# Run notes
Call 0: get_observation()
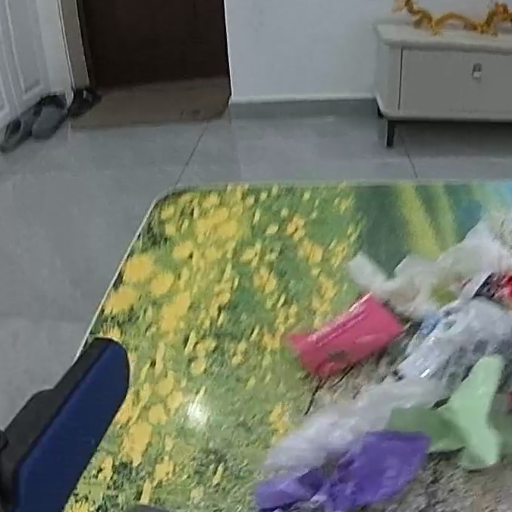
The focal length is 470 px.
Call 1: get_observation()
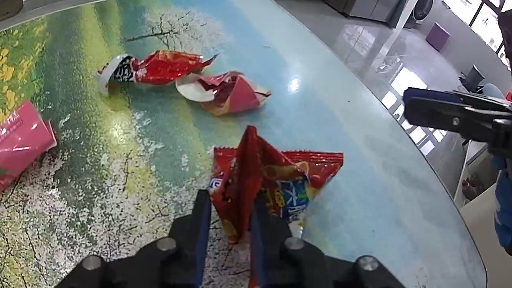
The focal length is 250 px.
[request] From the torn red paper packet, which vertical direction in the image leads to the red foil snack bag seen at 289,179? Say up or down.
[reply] down
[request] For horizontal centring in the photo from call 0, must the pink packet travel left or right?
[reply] left
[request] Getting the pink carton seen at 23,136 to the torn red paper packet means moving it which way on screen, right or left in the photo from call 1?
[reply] right
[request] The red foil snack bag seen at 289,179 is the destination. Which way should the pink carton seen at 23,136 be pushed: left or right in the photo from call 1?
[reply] right
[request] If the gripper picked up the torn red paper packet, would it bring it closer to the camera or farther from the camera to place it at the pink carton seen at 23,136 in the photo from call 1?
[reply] closer
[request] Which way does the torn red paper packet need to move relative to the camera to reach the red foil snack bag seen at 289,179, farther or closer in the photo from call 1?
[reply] closer
